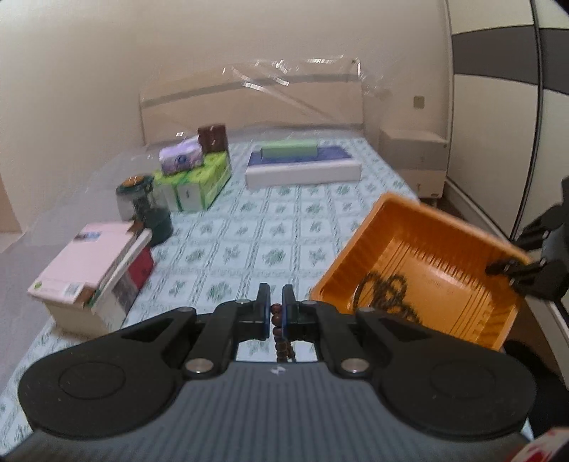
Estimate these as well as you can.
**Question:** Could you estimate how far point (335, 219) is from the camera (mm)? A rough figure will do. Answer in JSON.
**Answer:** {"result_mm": 617}

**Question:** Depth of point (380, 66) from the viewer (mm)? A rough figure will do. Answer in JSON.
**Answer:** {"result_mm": 1426}

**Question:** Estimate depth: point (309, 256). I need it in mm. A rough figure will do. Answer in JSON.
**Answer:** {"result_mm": 509}

